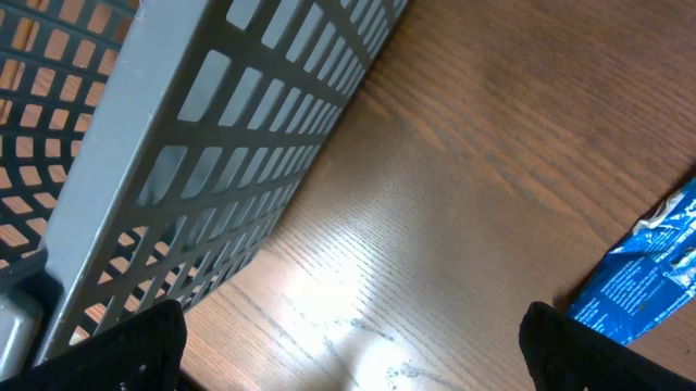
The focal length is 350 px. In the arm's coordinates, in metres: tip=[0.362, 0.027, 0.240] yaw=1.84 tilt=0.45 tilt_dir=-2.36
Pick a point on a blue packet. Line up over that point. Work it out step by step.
Blue packet: at (642, 286)
Spot straight below the gripper: (409, 213)
Offset right in the picture ≈ 0.184 m
Offset up in the picture ≈ -0.048 m
Picture right, in the arm's axes = (cos(yaw), sin(yaw)) = (cos(1.84), sin(1.84)) = (-0.266, 0.964)
Picture up, in the arm's axes = (-sin(yaw), cos(yaw)) = (-0.964, -0.266)
Move = offset right * picture right + offset up * picture up = 0.184 * (-0.266, 0.964) + (-0.048) * (-0.964, -0.266) = (-0.003, 0.190) m
New position = tip + move = (0.362, 0.027) + (-0.003, 0.190) = (0.359, 0.217) m
Distance to move = sqrt((-0.003)^2 + 0.190^2) = 0.190 m
Lined up to begin with (within 0.02 m)? 0.190 >= 0.02, so no
